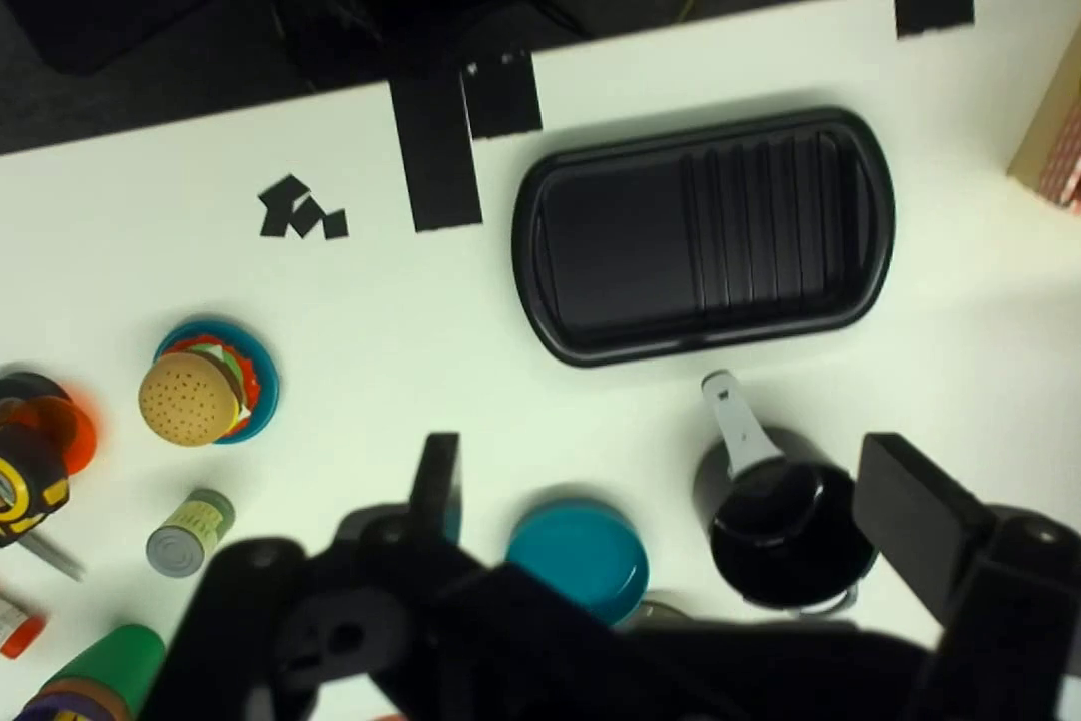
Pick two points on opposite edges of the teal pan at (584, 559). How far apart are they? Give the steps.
True size ≈ 11.7 cm
Opposite edges: (525, 511), (646, 587)
Size in pixels = √((646 − 525)² + (587 − 511)²) = 143 px
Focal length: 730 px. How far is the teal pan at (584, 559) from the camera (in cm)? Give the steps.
Depth = focal length × true size / size in pixels = 730 × 11.7 / 143 = 59.7 cm
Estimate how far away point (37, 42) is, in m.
0.505
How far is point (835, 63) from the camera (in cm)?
49.5
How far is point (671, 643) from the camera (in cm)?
9.0
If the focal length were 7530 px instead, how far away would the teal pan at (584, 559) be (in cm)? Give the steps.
Depth = focal length × true size / size in pixels = 7530 × 11.7 / 143 = 616.1 cm
